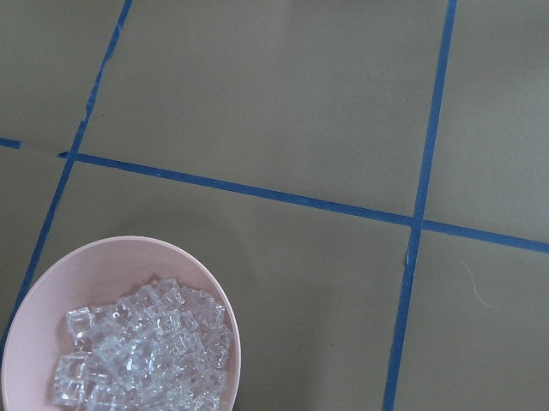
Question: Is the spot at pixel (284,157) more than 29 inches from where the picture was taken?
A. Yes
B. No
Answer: B. No

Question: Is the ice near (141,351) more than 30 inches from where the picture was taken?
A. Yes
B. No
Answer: B. No

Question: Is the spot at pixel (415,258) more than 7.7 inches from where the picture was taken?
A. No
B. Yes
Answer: B. Yes

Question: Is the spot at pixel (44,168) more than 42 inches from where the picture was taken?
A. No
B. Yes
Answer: A. No

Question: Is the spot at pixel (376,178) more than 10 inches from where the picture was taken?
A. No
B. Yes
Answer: B. Yes

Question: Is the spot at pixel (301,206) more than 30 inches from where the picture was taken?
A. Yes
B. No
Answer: B. No

